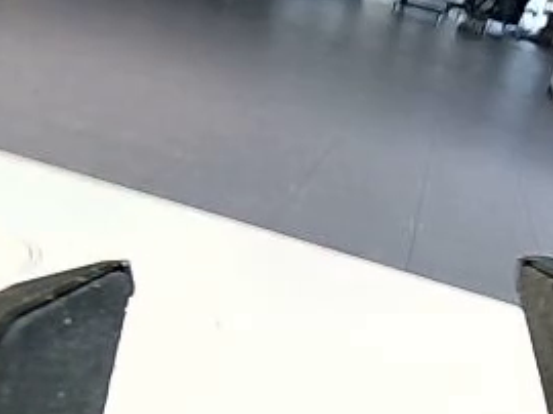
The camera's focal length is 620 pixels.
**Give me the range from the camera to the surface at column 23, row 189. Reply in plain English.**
The camera is separated from the surface at column 23, row 189 by 0.461 m.

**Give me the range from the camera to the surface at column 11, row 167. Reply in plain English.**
The camera is separated from the surface at column 11, row 167 by 0.486 m.

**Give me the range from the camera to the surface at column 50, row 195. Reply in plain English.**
The camera is separated from the surface at column 50, row 195 by 0.460 m.

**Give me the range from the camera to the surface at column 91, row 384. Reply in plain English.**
The camera is separated from the surface at column 91, row 384 by 0.088 m.

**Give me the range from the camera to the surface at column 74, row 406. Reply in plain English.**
The camera is separated from the surface at column 74, row 406 by 0.082 m.

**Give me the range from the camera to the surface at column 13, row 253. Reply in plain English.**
The camera is separated from the surface at column 13, row 253 by 0.387 m.

